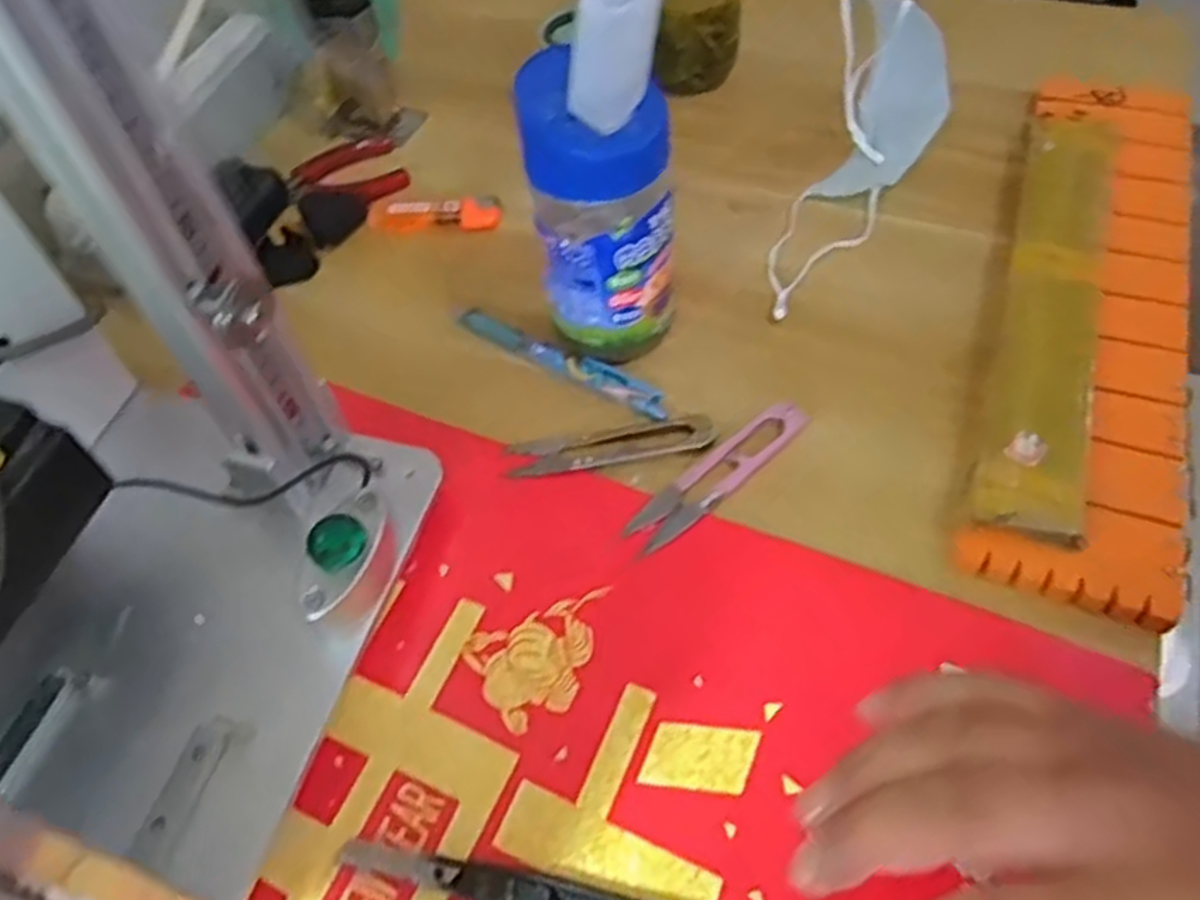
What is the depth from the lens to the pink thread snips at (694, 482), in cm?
41.4
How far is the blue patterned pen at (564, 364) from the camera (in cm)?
46.7
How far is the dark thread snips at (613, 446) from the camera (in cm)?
42.9
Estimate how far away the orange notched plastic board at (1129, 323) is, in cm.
45.3
